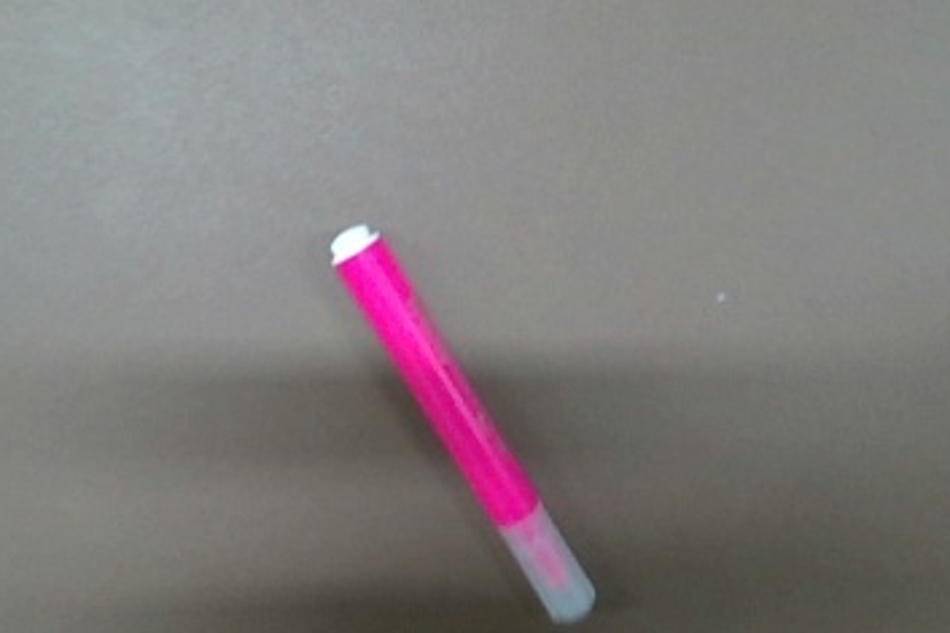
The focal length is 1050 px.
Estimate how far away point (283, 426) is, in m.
0.303
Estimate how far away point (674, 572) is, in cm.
31.9
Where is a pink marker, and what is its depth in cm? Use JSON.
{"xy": [364, 262], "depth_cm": 28.9}
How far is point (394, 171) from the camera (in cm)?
29.5
